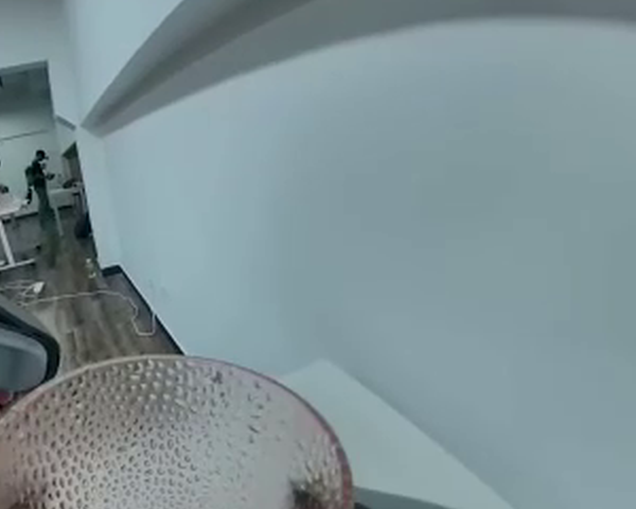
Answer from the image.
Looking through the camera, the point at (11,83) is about 313 cm away.
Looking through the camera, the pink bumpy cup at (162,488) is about 8 cm away.
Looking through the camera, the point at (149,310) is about 227 cm away.
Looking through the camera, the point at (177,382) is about 8 cm away.
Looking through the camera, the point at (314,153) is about 68 cm away.
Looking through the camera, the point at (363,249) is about 63 cm away.
